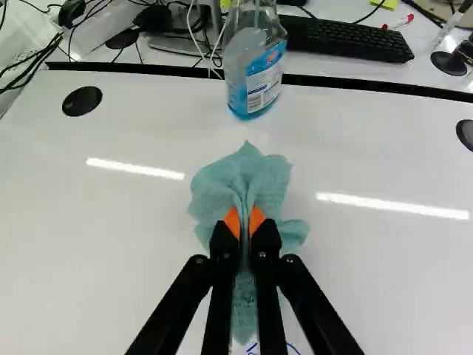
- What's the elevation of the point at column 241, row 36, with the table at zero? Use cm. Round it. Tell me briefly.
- Its height is 13 cm.
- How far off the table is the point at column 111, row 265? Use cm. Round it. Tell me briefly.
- It's 0 cm up.
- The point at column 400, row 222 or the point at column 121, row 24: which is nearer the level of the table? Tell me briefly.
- The point at column 400, row 222 is lower.
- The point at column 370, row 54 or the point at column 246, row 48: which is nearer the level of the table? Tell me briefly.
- It's the point at column 370, row 54.
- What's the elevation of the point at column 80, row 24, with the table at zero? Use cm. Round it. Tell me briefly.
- Its height is 6 cm.
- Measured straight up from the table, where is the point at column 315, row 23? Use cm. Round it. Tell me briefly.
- It's 3 cm up.
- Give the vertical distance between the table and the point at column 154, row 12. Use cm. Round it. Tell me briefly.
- Its height is 5 cm.
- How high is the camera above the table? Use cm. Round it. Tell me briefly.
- It's 28 cm up.
